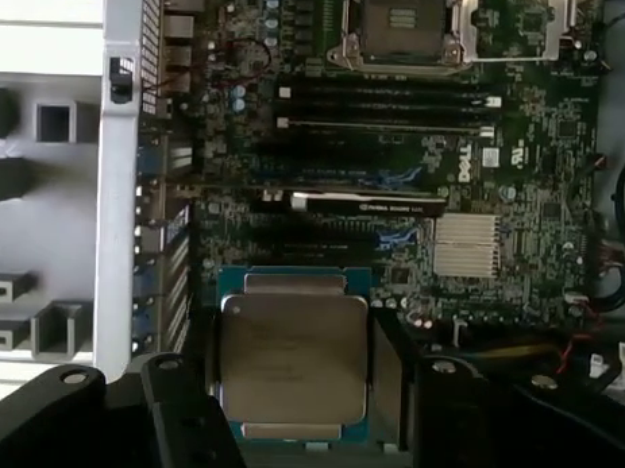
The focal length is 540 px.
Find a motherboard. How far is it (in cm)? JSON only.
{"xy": [384, 86], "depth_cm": 37.5}
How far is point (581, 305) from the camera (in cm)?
37.7
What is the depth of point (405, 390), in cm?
11.9
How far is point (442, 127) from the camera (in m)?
0.38
